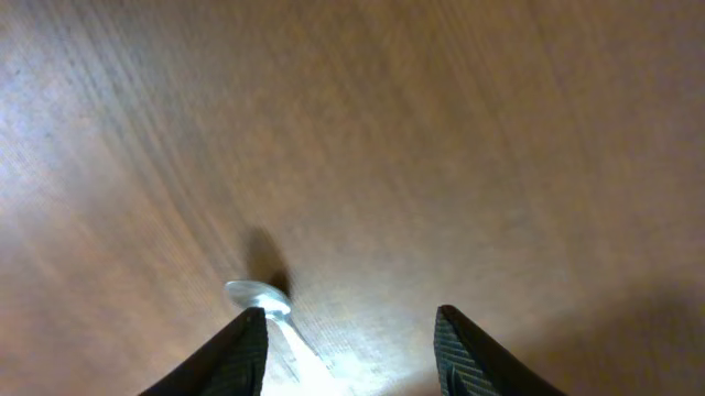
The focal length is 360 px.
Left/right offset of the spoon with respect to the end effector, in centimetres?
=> left 5.7 cm
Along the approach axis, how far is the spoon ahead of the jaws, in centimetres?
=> roughly 8.3 cm
